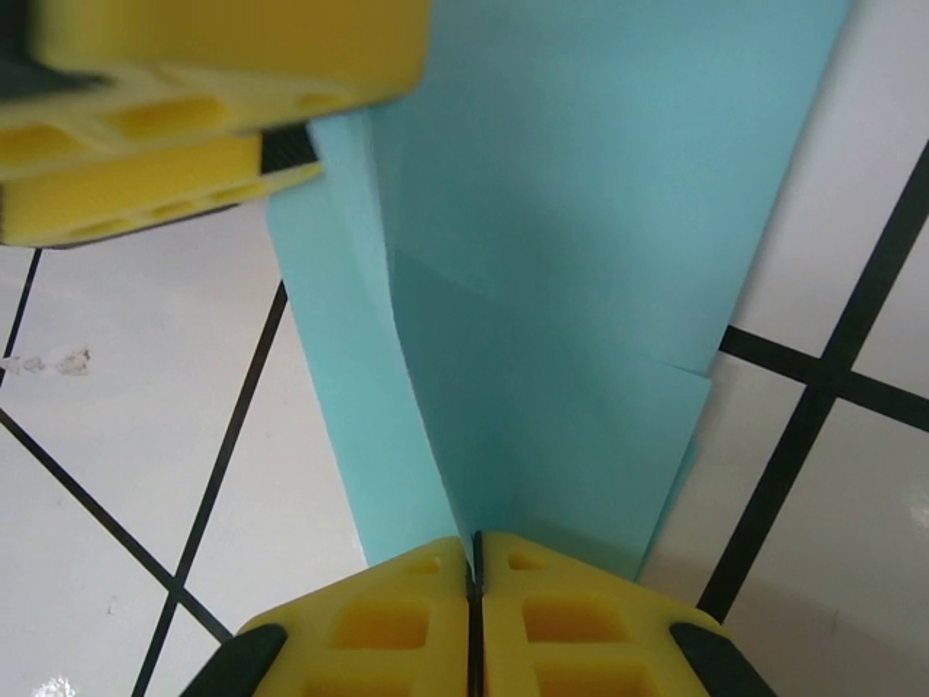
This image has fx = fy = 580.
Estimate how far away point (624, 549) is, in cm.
8.9
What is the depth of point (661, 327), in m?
0.09
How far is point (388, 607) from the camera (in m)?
0.07
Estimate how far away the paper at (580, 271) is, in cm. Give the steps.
Real span: about 7.6 cm
Opposite edges: (318, 180), (727, 323)
Span in the image = sqrt((727 - 318)^2 + (323 - 180)^2) = 433 px
Distance = focal length * real span / span in the image = 580 * 7.6 / 433 = 10.2 cm
